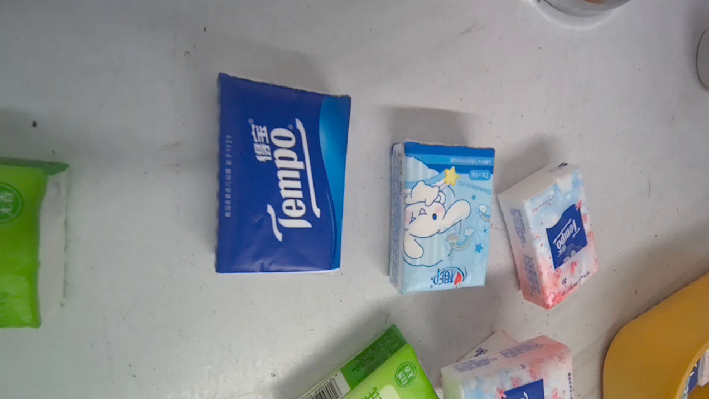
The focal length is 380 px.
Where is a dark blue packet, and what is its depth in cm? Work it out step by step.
Position in the image: (283, 128)
Edges: (219, 172), (344, 174)
Apparent size = √((344 - 219)² + (174 - 172)²) = 125 px
True size ≈ 5.0 cm
Depth = focal length · true size / apparent size = 380 · 5.0 / 125 = 15.2 cm
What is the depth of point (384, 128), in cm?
20.2
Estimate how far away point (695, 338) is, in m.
0.290
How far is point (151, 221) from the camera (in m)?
0.160
